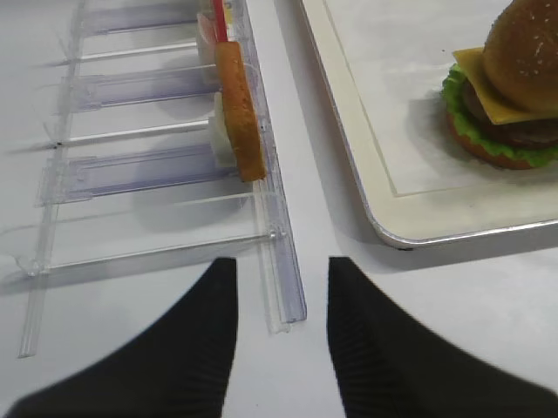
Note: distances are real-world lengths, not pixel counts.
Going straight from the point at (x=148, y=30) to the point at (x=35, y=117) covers 15.7 centimetres.
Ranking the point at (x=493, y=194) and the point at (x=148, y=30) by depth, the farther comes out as the point at (x=148, y=30).
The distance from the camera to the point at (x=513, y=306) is 30.3 centimetres.
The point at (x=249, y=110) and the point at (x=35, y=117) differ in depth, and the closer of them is the point at (x=249, y=110).
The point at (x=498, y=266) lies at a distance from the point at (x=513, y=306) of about 3.0 centimetres.
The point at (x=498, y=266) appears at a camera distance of 31.9 centimetres.
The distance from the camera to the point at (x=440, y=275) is 31.8 centimetres.
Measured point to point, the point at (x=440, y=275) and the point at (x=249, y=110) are 18.5 centimetres apart.
